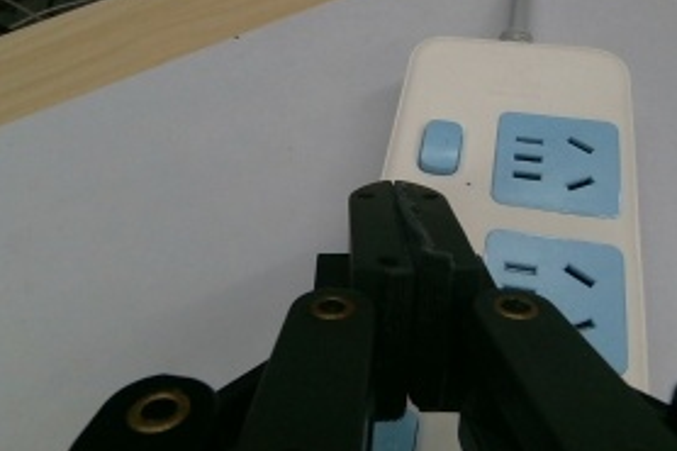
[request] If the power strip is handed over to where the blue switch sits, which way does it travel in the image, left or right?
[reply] left
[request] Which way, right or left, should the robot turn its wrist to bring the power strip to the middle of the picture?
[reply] right
